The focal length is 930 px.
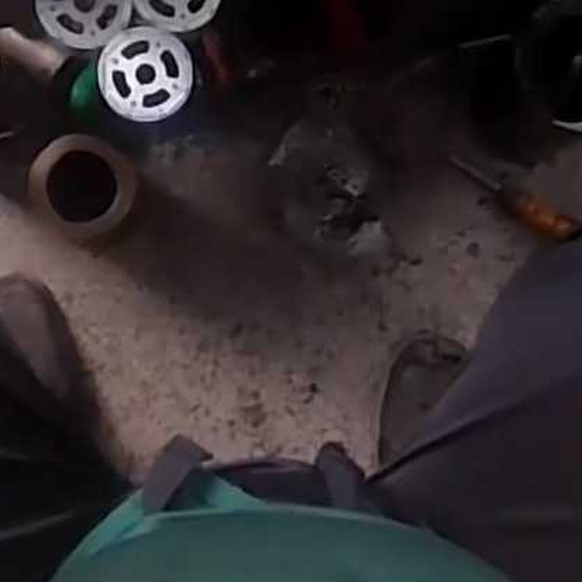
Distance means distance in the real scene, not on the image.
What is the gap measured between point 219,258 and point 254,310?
6.1 cm

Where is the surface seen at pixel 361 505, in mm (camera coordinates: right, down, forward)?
(39, 119, 519)

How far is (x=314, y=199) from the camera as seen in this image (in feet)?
2.80

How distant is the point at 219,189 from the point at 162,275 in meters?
0.10

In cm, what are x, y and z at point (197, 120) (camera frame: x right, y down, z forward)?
(-9.4, -17.3, 93.8)

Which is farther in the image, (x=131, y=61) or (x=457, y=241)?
(x=457, y=241)

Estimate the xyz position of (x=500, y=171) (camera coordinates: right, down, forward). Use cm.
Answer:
(20.8, -11.9, 93.6)

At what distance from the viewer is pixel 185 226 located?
89.7 centimetres

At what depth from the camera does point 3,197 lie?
90.4 centimetres

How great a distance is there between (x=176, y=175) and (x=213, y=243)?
0.09 meters

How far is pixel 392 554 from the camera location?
17.09 inches

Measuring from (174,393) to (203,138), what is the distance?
25.9cm

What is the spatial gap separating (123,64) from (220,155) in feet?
1.38

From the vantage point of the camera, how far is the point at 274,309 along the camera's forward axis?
0.91 m

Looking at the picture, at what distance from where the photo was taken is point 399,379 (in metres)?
0.89

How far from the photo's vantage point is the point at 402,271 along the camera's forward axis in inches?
36.75

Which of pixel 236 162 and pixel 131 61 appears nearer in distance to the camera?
pixel 131 61

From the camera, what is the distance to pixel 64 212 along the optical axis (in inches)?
30.58

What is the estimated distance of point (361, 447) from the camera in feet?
3.03

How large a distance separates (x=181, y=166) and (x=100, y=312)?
16.7 centimetres
